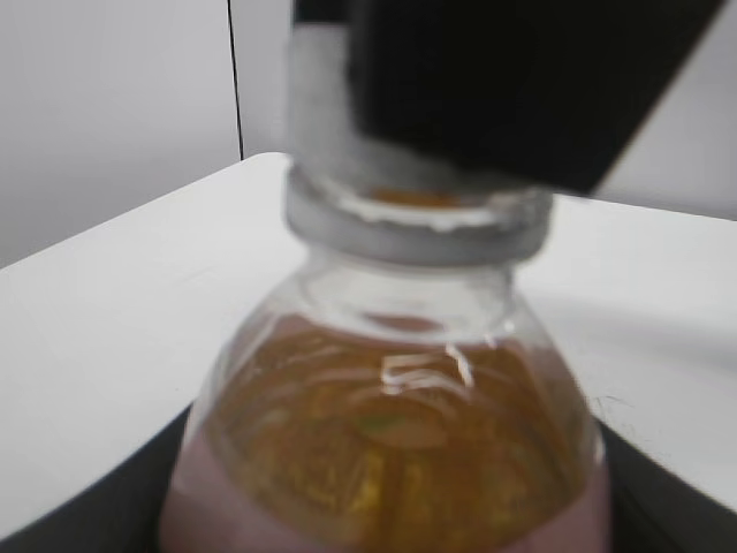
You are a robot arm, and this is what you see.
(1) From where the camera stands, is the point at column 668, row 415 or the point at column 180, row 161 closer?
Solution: The point at column 668, row 415.
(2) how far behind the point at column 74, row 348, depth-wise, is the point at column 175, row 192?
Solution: 24.0 cm.
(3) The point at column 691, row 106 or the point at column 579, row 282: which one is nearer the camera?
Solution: The point at column 579, row 282.
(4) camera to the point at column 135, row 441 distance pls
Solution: 29.2 cm.
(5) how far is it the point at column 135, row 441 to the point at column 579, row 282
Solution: 33.4 cm.
